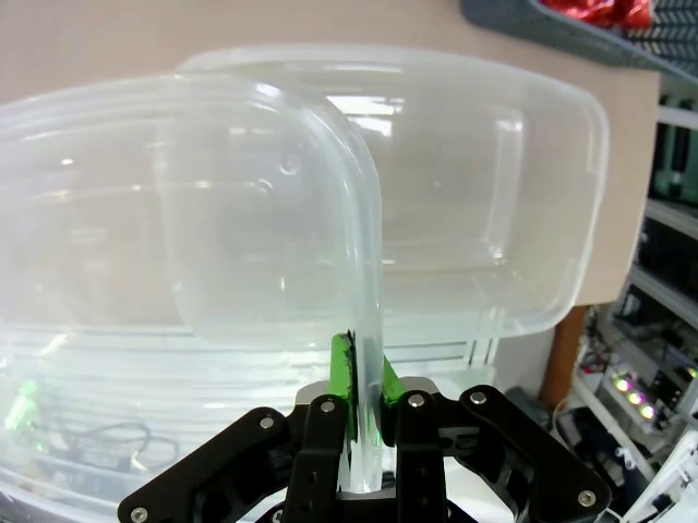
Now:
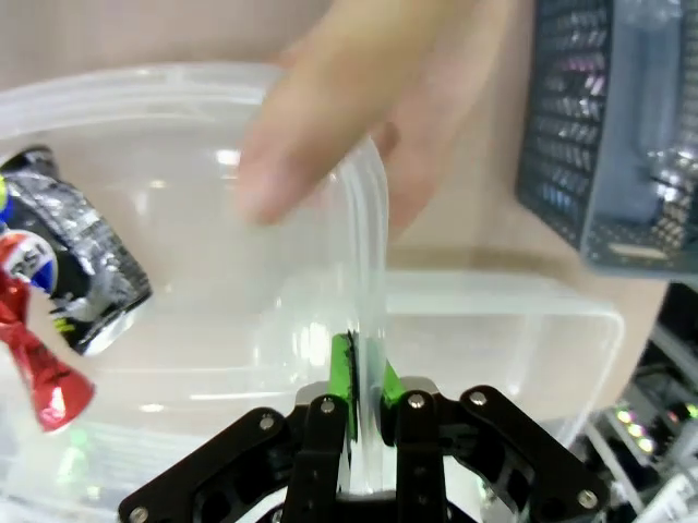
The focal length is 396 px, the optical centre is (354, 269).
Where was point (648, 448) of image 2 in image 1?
[650, 415]
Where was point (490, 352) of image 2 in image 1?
[466, 193]
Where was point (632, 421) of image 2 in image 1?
[630, 388]
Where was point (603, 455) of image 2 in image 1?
[605, 422]
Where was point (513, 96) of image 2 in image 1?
out of view
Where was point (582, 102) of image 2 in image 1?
out of view
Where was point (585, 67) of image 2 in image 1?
out of view
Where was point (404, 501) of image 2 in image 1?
on the gripper
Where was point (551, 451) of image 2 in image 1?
on the gripper
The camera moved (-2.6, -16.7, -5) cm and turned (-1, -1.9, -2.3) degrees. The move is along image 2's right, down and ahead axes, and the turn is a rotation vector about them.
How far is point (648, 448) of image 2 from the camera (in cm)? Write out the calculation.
In image 1: (650, 415)
Lens distortion: too large to triangulate
Depth ≈ 148.1 cm
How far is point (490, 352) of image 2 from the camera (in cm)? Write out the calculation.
In image 1: (466, 193)
Lens distortion: too large to triangulate
Depth ≈ 41.4 cm
